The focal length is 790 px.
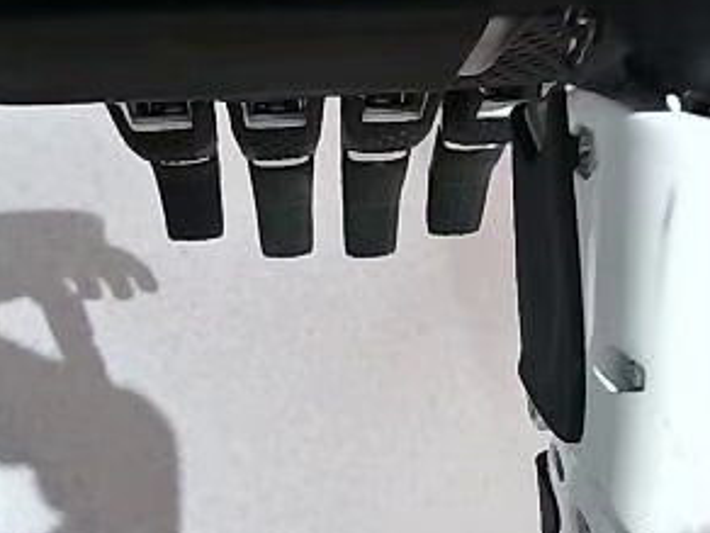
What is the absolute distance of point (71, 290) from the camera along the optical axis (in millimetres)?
606

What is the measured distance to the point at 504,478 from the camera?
2.591ft

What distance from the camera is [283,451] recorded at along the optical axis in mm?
677

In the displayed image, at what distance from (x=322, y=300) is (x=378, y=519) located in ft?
0.68

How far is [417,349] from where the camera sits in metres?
0.77

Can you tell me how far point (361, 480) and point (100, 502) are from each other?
23.3 centimetres

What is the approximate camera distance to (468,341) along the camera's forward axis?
2.618ft

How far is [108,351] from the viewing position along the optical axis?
61.3 centimetres

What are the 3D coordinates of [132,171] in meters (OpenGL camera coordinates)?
(-0.182, 0.077, -0.644)

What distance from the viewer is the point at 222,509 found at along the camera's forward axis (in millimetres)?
639

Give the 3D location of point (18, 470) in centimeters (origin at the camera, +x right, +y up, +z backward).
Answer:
(-24.7, -15.0, -56.5)

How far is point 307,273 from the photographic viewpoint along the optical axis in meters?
0.72

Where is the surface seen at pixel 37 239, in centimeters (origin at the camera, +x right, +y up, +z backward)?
(-24.3, 2.0, -59.9)

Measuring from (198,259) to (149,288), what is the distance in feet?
0.16

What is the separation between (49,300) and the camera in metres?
0.60
